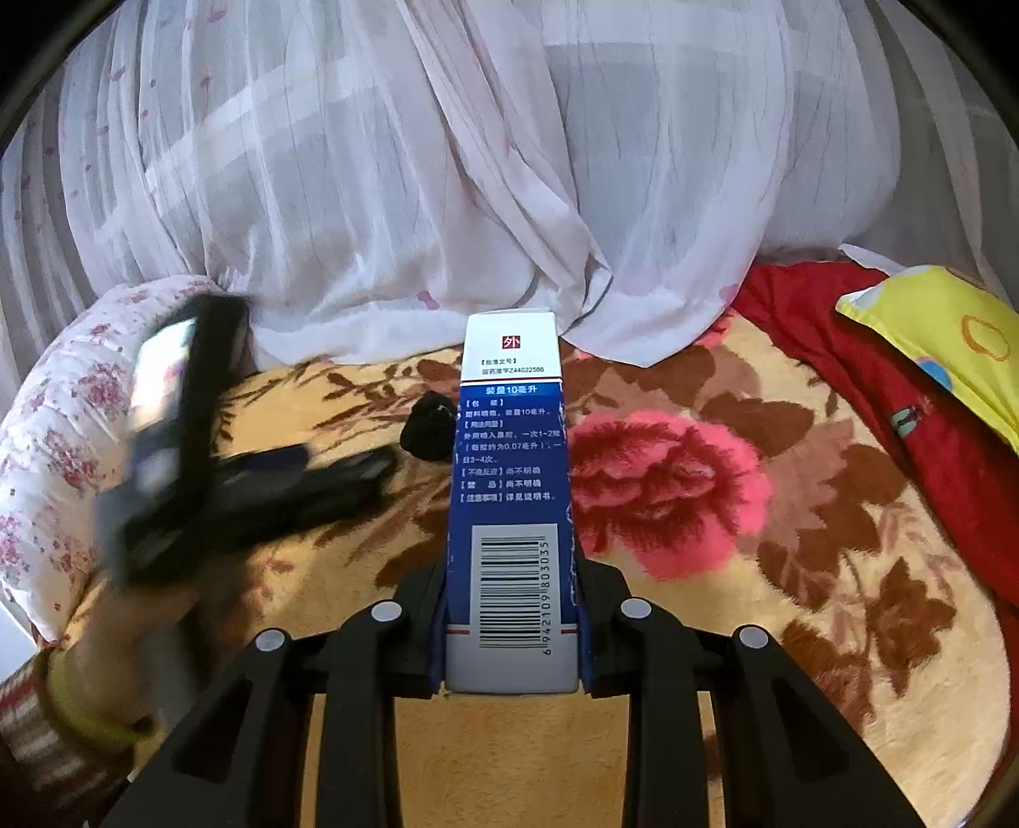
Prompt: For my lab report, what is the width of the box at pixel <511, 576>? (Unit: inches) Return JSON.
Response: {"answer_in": 1.2}

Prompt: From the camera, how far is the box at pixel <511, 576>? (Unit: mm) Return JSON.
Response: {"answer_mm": 86}

